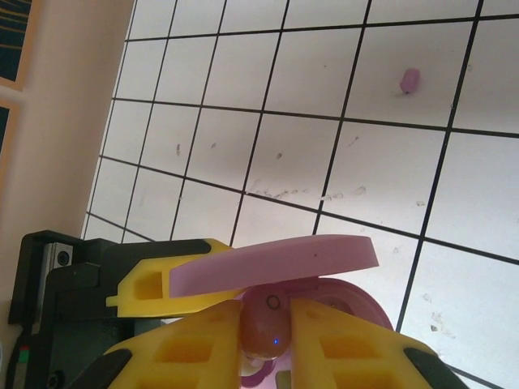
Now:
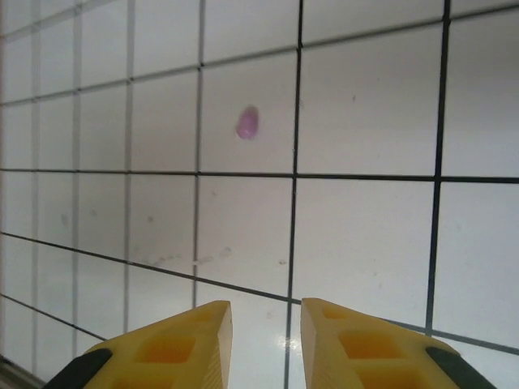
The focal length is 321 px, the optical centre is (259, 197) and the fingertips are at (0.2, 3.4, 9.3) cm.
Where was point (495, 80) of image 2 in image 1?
out of view
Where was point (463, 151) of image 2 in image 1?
out of view
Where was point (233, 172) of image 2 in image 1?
[382, 121]
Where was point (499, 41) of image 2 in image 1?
out of view
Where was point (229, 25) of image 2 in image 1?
out of view
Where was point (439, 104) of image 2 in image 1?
out of view
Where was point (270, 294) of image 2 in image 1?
[401, 231]
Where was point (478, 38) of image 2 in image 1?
out of view
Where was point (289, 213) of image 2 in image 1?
[436, 162]
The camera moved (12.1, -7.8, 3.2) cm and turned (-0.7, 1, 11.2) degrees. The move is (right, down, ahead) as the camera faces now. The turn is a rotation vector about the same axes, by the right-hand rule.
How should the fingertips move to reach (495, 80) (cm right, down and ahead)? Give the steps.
Match in image 1: out of view, so can't triangulate
Estimated depth ≈ 18.8 cm
Right of the camera ≈ 14.0 cm
Down from the camera ≈ -7.0 cm
Offset = (right, down, depth) - fingertips = (14.0, -7.0, 18.8) - (0.2, 3.4, 9.3) = (13.8, -10.4, 9.5) cm
Between the fingers? no
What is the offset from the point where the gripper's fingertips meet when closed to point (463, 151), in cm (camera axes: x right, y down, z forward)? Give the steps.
Match in image 1: out of view, so can't triangulate
Estimated depth ≈ 19.6 cm
Right of the camera ≈ 12.6 cm
Down from the camera ≈ -2.9 cm
Offset = (right, down, depth) - fingertips = (12.6, -2.9, 19.6) - (0.2, 3.4, 9.3) = (12.4, -6.3, 10.3) cm
Between the fingers? no
